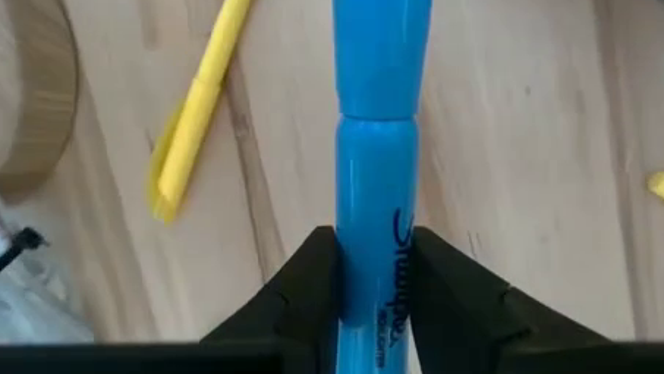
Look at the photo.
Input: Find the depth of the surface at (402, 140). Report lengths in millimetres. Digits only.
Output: 88
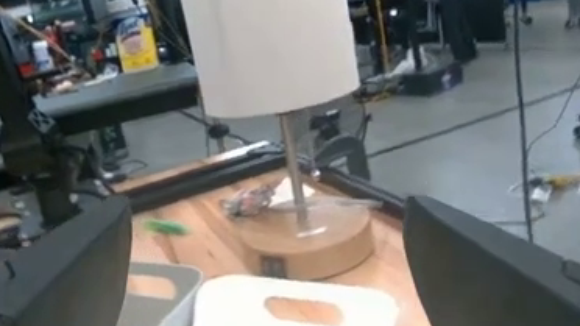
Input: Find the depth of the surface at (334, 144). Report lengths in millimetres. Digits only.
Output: 780
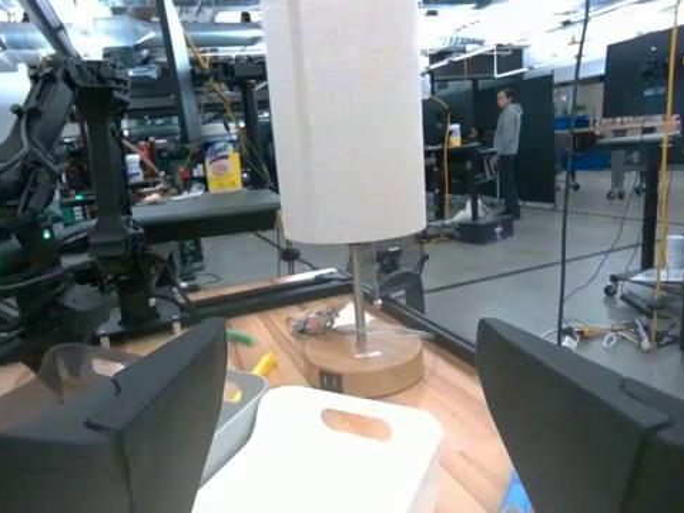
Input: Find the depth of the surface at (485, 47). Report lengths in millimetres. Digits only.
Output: 5105
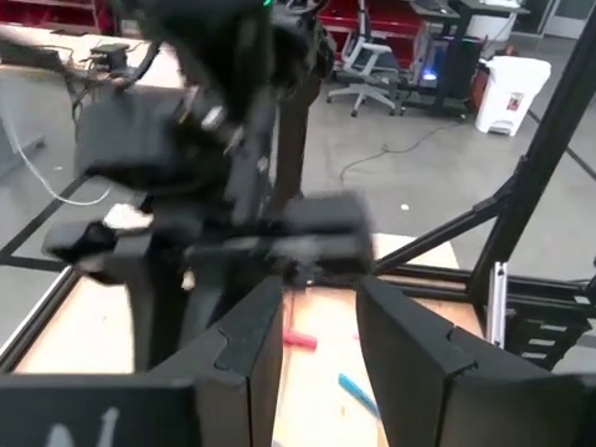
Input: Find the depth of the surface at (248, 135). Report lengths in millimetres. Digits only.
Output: 220
